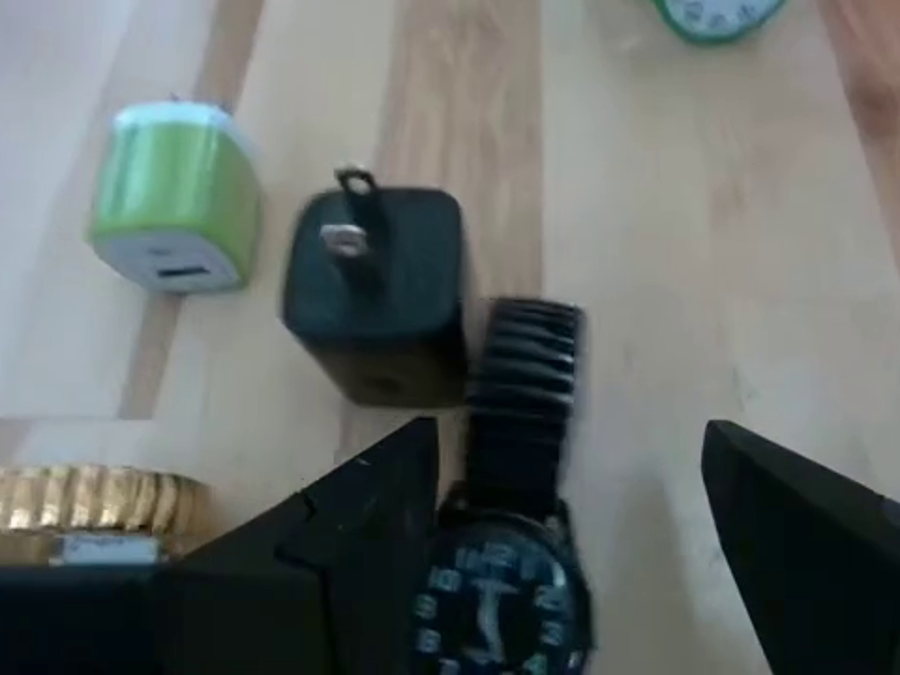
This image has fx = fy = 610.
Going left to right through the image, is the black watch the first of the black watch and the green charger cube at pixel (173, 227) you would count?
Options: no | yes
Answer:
no
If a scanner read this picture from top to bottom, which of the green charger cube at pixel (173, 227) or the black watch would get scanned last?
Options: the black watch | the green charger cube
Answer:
the black watch
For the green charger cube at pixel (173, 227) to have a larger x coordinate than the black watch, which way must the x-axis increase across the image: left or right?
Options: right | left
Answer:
left
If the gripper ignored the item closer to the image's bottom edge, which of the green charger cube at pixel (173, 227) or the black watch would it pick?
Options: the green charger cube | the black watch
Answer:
the green charger cube
